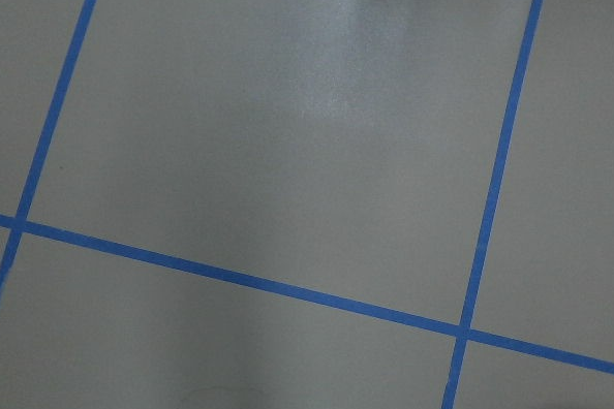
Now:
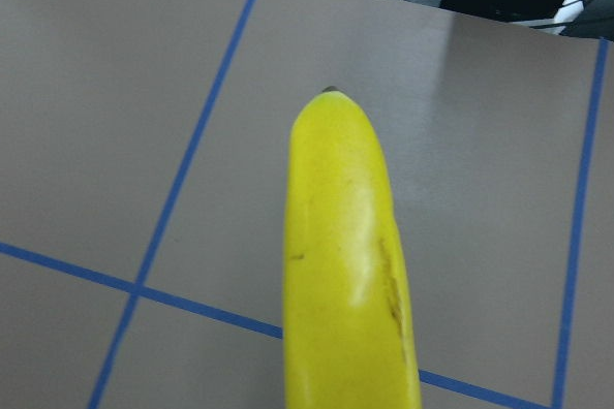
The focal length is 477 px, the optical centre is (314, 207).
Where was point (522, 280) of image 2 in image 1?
[444, 202]
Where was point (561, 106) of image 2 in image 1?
[500, 6]
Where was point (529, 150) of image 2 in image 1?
[462, 57]
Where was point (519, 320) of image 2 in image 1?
[438, 243]
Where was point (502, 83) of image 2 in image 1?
out of view
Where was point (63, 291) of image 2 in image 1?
out of view
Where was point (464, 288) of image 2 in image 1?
[384, 212]
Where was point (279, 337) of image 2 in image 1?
[187, 270]
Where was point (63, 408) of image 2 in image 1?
out of view
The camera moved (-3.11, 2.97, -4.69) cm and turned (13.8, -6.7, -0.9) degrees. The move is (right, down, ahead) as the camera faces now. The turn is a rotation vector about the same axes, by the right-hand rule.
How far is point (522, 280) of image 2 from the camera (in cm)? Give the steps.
Match in image 1: (444, 202)
Lens distortion: small
With the camera's turn undone = (444, 202) rotated by (-13.8, 6.7, 0.9) degrees = (510, 324)
Shift in y = 324 − 280 = 44 px
Pixels from centre = 324 − 207 = 117 px
Depth = (focal length × move down − pixels from centre × move ahead) ÷ shift = (477 × 2.97 − 117 × (-4.69)) ÷ 44 = (1416.69 − (-548.73)) ÷ 44 = 1965.42 ÷ 44 = 44.7 cm
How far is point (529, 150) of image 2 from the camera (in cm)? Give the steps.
Match in image 1: (462, 57)
Lens distortion: small
With the camera's turn undone = (462, 57) rotated by (-13.8, 6.7, 0.9) degrees = (519, 176)
Shift in y = 176 − 150 = 26 px
Pixels from centre = 176 − 207 = -31 px
Depth = (focal length × move down − pixels from centre × move ahead) ÷ shift = (477 × 2.97 − (-31) × (-4.69)) ÷ 26 = (1416.69 − 145.39) ÷ 26 = 1271.3 ÷ 26 = 48.9 cm
